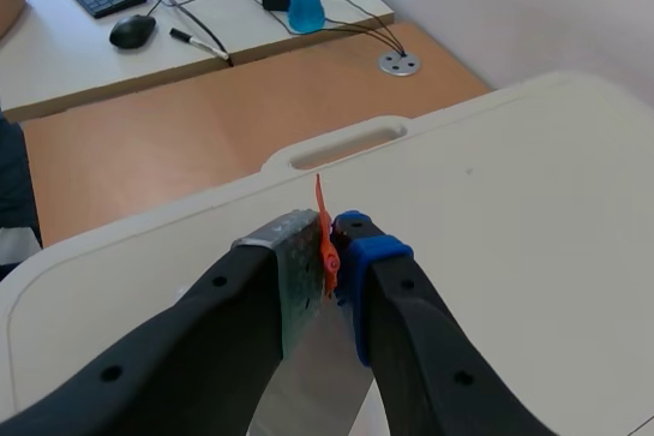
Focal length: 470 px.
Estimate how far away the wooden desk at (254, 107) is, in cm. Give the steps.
Real size ≈ 70.4 cm
Endpoints: (33, 184), (438, 44)
Size in pixels = sqrt((438 - 33)^2 + (184 - 44)^2) = 429 px
Depth = focal length * real size / size in pixels = 470 * 70.4 / 429 = 77.1 cm
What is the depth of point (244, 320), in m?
0.089
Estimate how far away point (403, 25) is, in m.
0.926
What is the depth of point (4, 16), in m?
0.821
